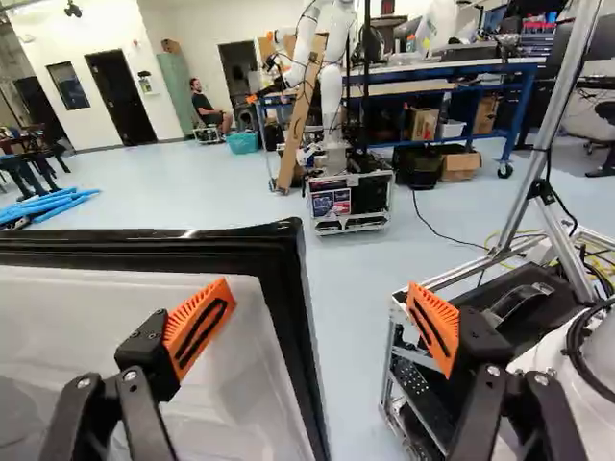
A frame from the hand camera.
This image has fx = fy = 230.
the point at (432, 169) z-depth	2.2 m
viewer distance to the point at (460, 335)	0.1 m
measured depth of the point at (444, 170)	2.3 m
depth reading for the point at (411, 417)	0.7 m
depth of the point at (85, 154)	5.8 m
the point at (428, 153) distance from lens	2.2 m
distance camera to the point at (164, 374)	0.1 m
